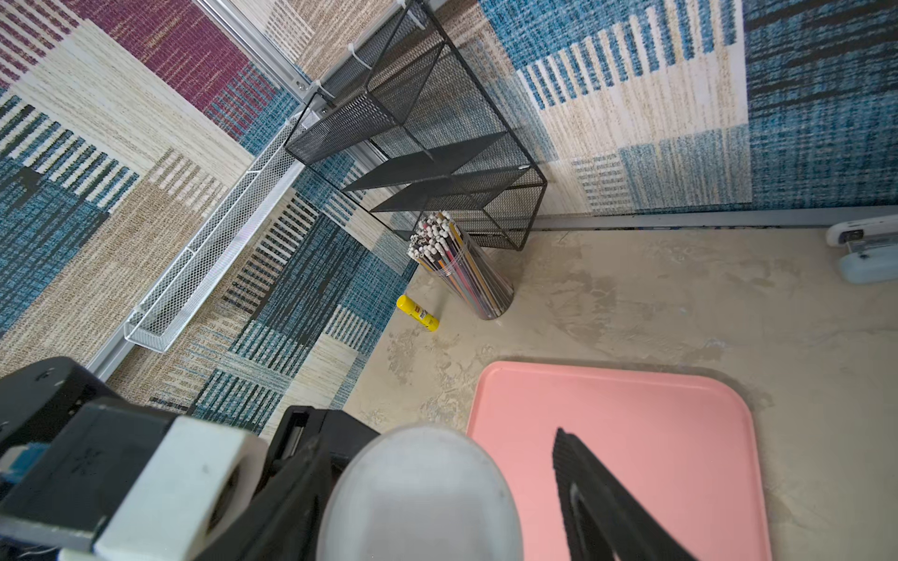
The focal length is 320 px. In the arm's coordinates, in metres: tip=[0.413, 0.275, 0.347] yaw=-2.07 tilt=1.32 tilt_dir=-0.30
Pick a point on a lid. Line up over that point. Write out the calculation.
Lid: at (418, 499)
Going straight down, the gripper lands at: (446, 457)
Offset right in the picture ≈ -0.009 m
Offset up in the picture ≈ -0.009 m
Picture right, in the arm's axes = (cos(yaw), sin(yaw)) = (cos(-2.07), sin(-2.07)) = (-0.479, -0.878)
Picture up, in the arm's axes = (-sin(yaw), cos(yaw)) = (0.878, -0.479)
Move = offset right * picture right + offset up * picture up = -0.009 * (-0.479, -0.878) + (-0.009) * (0.878, -0.479) = (-0.004, 0.012) m
New position = tip + move = (0.413, 0.275) + (-0.004, 0.012) = (0.409, 0.287) m
Distance to move = sqrt((-0.004)^2 + 0.012^2) = 0.013 m
Lined up before moving (within 0.02 m)? 0.013 < 0.02, so yes
